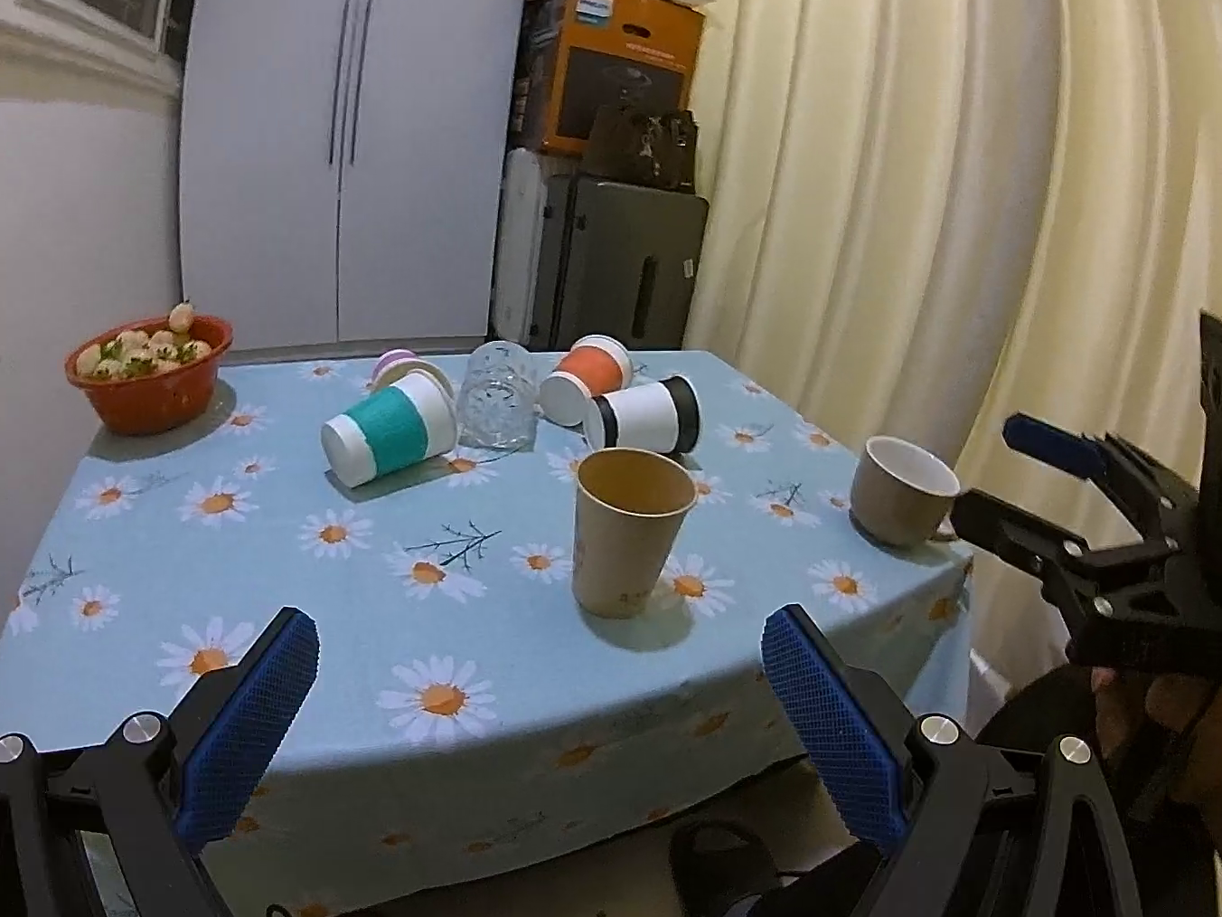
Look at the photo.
Q1. Which way does the beige mug at (898, 490) slide in the picture if it's pulled away from the brown paper cup at (632, 532), right or left?
A1. right

Q2. Suppose the pink cup at (397, 363) and the brown paper cup at (632, 532) were shifted, keeping their distances from the camera, so it looked straight through both. Which would be in front, the brown paper cup at (632, 532) or the pink cup at (397, 363)?
A2. the brown paper cup

